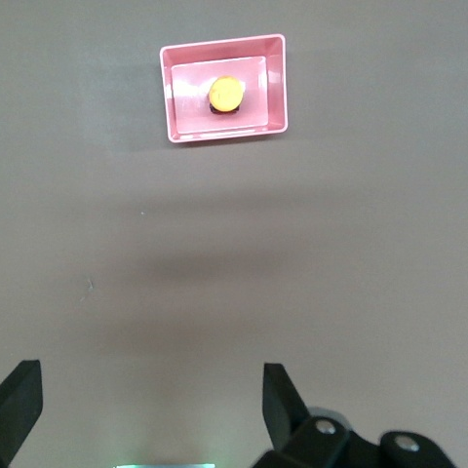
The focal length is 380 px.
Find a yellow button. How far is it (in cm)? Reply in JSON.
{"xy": [224, 93], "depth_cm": 42.9}
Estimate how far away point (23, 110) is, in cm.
51.8
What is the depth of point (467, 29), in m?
0.483
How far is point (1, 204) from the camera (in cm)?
55.2
